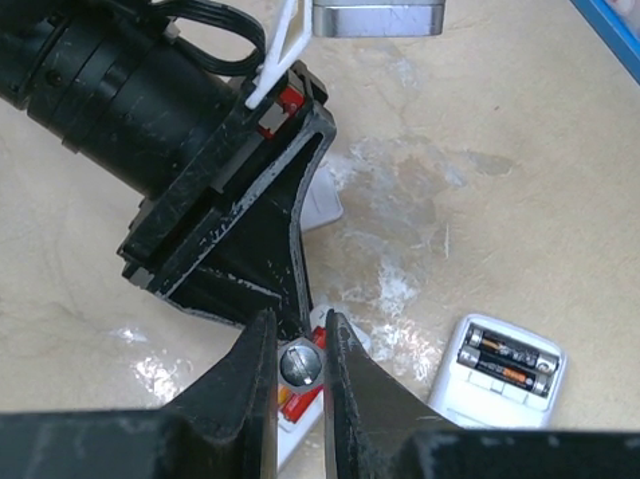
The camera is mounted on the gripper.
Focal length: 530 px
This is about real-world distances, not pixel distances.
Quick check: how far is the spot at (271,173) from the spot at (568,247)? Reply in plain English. Best guess: 18.1 cm.
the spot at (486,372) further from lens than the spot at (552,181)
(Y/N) N
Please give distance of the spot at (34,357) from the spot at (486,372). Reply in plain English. Roughly 24.8 cm.
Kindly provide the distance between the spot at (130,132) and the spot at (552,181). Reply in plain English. Somewhere around 22.6 cm.
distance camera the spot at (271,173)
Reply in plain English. Roughly 18.9 cm.
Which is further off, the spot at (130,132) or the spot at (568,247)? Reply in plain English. It's the spot at (568,247).
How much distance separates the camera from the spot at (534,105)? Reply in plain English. 31.3 cm.
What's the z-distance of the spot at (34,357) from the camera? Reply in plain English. It's roughly 29.4 cm from the lens.
